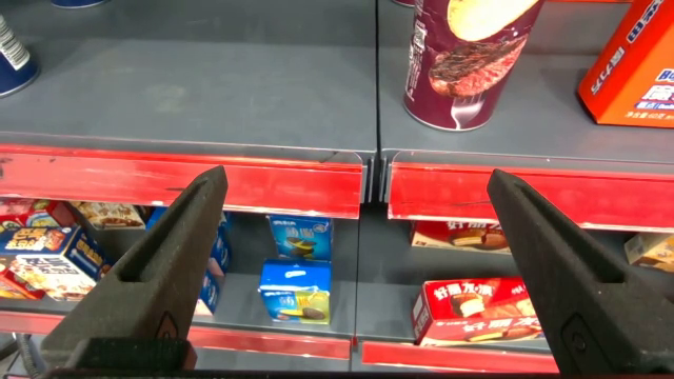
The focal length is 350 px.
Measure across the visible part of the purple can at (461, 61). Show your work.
Real size ~ 6.1 cm
Opposite edges: (410, 56), (511, 67)
Size in the image = sqrt((511 - 410)**2 + (67 - 56)**2) = 102 px
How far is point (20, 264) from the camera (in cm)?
49.4
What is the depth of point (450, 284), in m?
0.486
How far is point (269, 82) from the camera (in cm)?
28.5
